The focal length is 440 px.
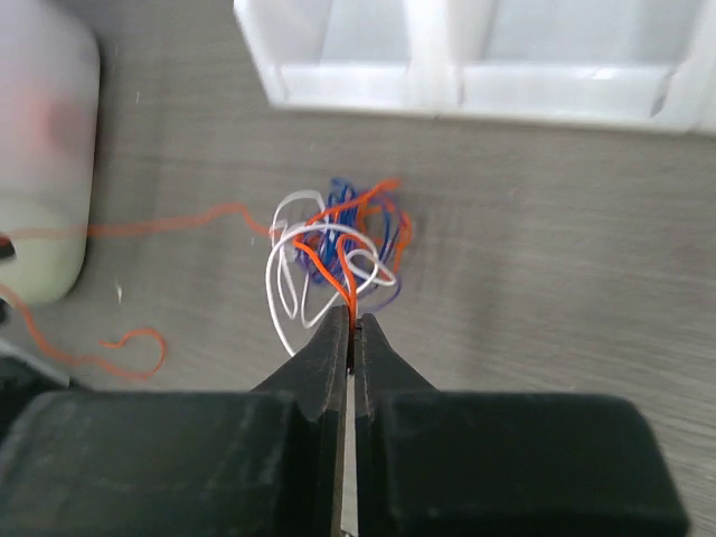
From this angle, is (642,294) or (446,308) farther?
(446,308)

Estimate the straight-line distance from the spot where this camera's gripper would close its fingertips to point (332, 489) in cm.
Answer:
8.7

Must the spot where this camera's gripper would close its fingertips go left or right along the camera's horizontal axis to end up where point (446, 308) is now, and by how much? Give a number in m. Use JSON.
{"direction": "right", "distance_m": 0.055}

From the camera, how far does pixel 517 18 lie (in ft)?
0.82

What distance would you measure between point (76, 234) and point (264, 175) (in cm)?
21.9

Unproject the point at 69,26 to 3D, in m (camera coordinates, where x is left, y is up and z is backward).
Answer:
(0.274, 0.228, -0.410)

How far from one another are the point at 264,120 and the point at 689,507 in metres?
0.35

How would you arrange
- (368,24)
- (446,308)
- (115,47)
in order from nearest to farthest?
(446,308), (368,24), (115,47)

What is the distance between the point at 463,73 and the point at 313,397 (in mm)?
198

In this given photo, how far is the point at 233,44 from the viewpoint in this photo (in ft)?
1.19

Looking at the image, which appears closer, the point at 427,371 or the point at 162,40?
the point at 427,371

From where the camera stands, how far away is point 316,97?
27.9 cm

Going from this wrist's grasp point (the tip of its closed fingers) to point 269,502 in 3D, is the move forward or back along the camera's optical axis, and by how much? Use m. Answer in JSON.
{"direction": "back", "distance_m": 0.115}

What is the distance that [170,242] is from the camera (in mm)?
381

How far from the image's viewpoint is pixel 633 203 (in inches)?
8.74

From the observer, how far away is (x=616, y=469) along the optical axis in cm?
3.1

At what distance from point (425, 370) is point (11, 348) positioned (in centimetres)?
49.3

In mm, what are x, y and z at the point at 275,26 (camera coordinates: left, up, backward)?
(53, 152, -273)

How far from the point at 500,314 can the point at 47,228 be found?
39.3cm

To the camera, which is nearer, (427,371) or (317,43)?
(427,371)

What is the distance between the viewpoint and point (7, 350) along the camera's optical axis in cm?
49.7

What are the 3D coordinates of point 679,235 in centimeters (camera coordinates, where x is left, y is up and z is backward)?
(-15.7, 1.6, -21.2)

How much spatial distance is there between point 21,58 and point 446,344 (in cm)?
41.4

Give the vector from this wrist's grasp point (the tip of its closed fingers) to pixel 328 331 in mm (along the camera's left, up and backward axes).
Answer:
(6, 1, 29)

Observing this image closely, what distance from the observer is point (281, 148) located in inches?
13.01

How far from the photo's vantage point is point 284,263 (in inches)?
12.67

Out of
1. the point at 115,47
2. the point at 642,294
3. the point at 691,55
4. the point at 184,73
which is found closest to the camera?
the point at 691,55
